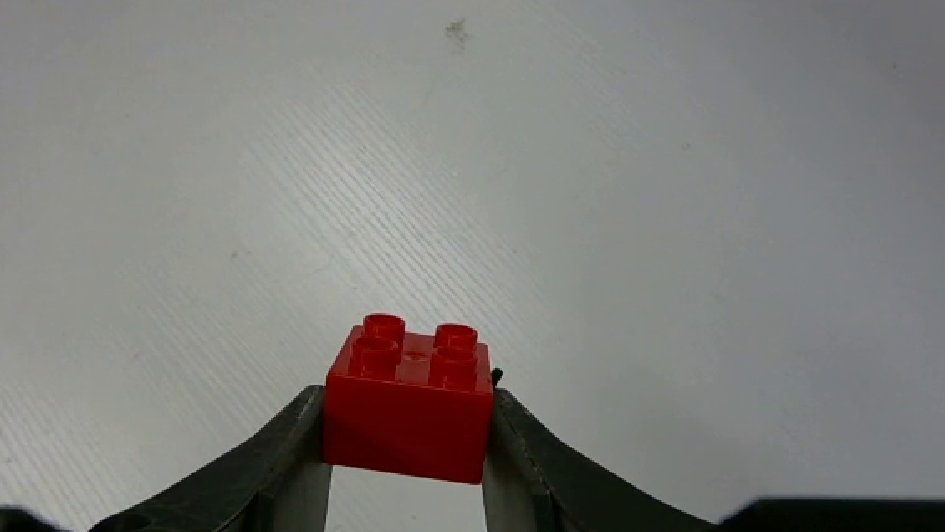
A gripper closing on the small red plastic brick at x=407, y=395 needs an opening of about 3.1 cm.
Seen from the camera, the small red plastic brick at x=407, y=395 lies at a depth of 12.2 cm.
